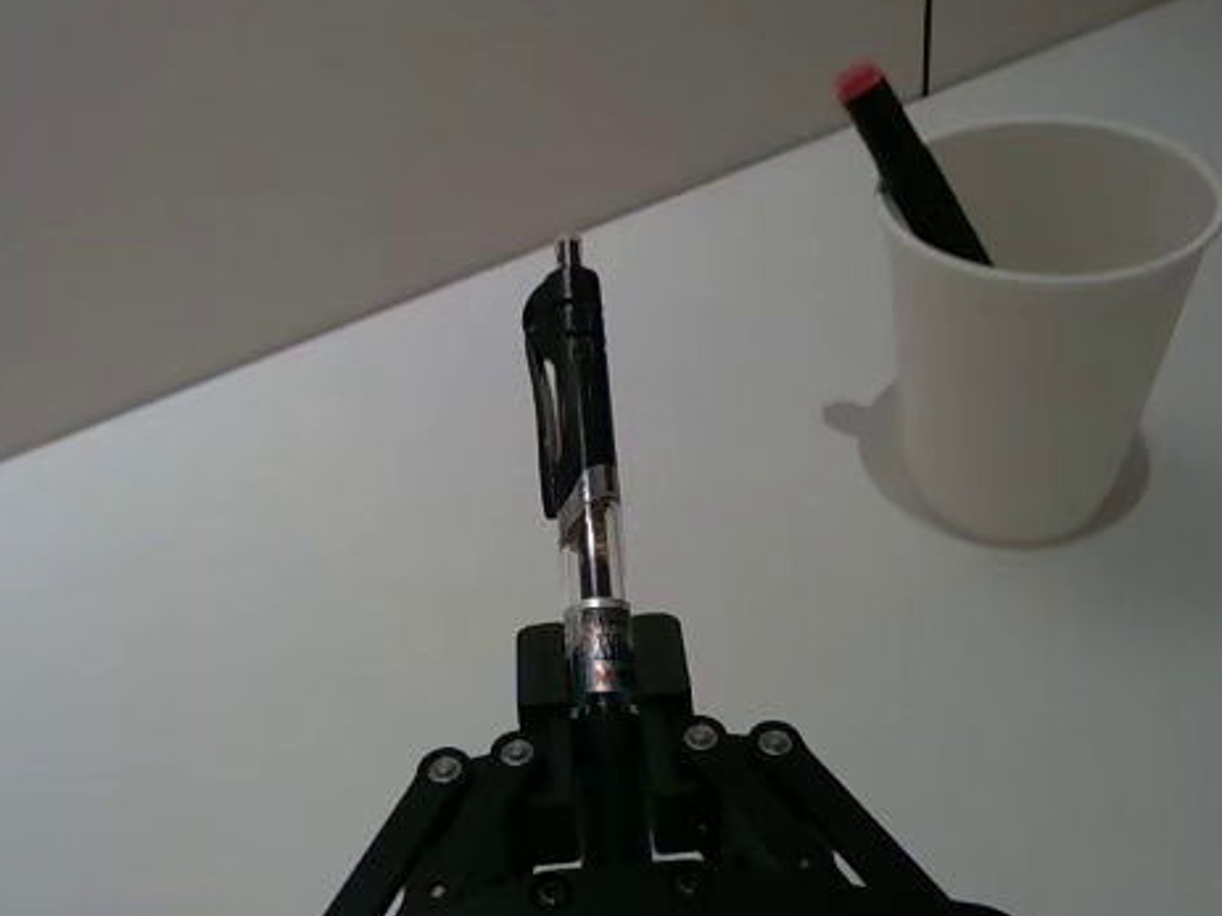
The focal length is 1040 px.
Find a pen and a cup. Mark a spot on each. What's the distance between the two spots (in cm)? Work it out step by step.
Pen: at (909, 170), depth ~ 28.5 cm
Cup: at (1033, 355), depth ~ 26.8 cm
Difference in the image plane ~ 5.7 cm
Depth difference = 28.5 - 26.8 = 1.7 cm
Straight-line distance = sqrt(difference in the image plane**2 + depth difference**2) = sqrt(5.7**2 + 1.7**2) = 5.9 cm
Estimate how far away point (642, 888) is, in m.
0.123
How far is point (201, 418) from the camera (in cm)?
43.6
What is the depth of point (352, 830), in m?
0.282
